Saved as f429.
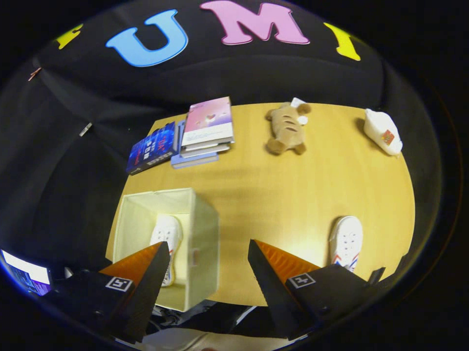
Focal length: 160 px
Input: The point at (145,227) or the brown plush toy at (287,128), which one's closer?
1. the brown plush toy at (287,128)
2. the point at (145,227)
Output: 2. the point at (145,227)
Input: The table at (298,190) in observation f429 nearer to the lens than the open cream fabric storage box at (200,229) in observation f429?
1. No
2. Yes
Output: 1. No
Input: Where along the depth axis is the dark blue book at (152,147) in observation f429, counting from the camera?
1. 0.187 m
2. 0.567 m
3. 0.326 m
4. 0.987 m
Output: 2. 0.567 m
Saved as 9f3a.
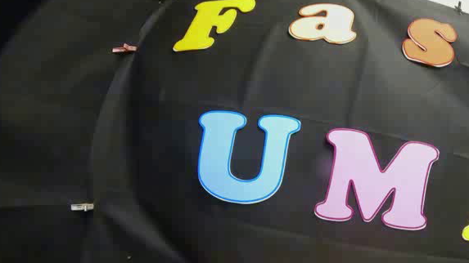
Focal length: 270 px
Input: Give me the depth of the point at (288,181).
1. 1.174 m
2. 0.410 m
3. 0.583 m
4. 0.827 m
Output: 4. 0.827 m
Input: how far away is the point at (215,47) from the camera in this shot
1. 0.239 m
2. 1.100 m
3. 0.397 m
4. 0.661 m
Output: 2. 1.100 m
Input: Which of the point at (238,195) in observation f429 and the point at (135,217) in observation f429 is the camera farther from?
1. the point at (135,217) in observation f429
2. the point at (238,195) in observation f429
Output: 2. the point at (238,195) in observation f429
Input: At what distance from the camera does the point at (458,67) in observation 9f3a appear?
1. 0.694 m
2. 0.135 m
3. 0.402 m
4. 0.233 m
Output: 1. 0.694 m
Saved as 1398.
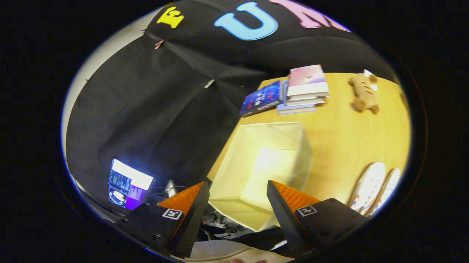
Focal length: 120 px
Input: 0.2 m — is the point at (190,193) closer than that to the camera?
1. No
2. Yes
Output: 2. Yes
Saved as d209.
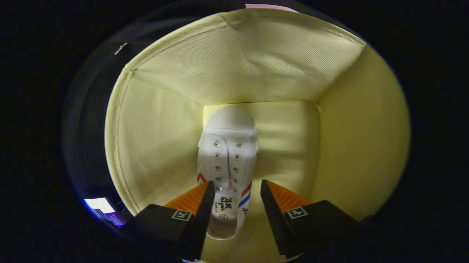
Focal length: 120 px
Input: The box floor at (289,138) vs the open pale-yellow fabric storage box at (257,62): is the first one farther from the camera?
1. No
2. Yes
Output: 2. Yes
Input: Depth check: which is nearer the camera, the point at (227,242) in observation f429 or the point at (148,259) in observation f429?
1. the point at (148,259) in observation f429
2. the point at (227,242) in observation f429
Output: 1. the point at (148,259) in observation f429
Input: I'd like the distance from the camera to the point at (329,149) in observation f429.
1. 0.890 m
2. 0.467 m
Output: 2. 0.467 m
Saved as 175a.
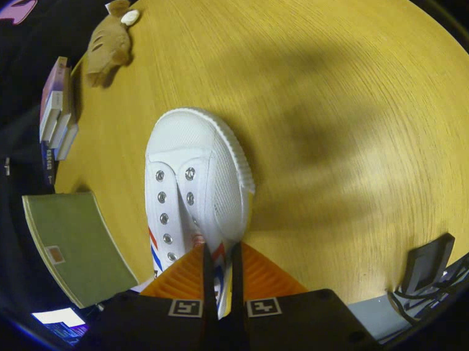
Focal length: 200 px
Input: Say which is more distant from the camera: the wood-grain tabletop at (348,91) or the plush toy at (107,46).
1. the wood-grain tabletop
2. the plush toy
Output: 2. the plush toy
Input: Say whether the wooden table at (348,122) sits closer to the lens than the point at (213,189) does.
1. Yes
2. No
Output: 2. No
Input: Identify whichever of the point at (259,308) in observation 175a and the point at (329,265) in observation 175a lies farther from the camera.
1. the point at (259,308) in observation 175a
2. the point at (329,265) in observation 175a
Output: 2. the point at (329,265) in observation 175a
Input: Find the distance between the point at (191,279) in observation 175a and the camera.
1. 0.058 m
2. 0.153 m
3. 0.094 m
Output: 3. 0.094 m
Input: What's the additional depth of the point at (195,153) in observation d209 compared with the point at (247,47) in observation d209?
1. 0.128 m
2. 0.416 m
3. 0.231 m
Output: 1. 0.128 m
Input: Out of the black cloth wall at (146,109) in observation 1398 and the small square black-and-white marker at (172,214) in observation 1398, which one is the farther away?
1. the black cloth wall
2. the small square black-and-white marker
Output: 1. the black cloth wall
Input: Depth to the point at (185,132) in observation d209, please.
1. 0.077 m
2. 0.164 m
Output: 2. 0.164 m
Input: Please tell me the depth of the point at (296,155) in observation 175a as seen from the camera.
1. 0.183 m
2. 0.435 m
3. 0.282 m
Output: 1. 0.183 m
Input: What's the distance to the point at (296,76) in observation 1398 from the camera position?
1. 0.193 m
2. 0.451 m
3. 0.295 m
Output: 2. 0.451 m
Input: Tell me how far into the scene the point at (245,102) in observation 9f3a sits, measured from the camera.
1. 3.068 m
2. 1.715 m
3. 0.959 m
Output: 3. 0.959 m
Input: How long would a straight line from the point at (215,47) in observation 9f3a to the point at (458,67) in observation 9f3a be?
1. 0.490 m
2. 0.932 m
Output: 2. 0.932 m
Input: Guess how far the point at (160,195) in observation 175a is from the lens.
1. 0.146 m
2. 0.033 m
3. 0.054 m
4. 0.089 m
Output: 1. 0.146 m
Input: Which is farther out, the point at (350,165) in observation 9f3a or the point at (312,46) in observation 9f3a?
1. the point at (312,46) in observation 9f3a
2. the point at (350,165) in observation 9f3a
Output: 1. the point at (312,46) in observation 9f3a
